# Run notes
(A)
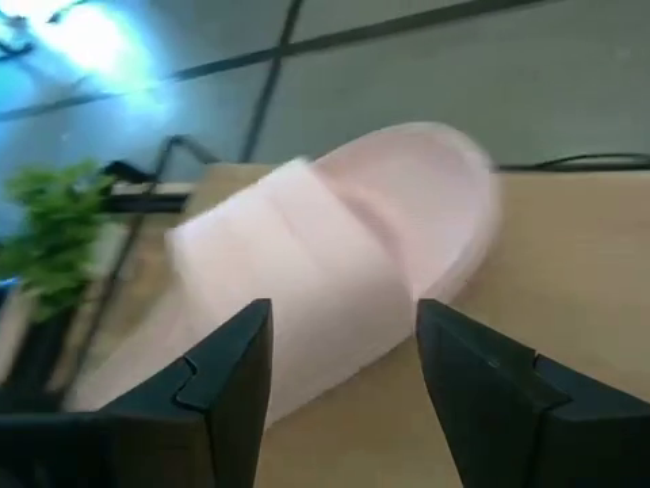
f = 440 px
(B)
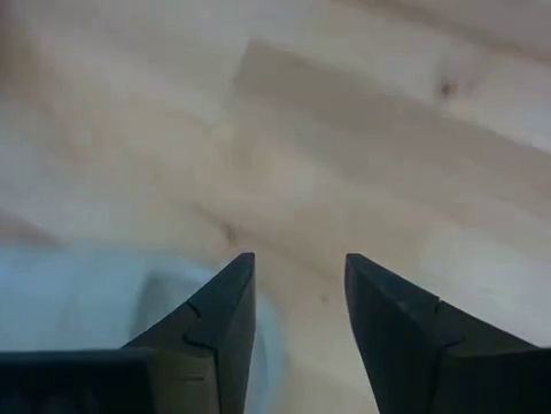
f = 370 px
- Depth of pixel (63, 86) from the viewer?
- The depth is 0.20 m.
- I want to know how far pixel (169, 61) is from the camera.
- Pixel (169, 61) sits about 0.19 m away.
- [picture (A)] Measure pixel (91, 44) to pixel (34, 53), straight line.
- Straight line: 0.82 m.
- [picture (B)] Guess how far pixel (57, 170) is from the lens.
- 0.20 m or so.
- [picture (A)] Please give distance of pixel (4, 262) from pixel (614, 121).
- Just about 1.37 m.
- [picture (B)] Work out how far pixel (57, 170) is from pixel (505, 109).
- 0.22 m or so.
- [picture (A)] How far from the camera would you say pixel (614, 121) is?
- 1.19 m, roughly.
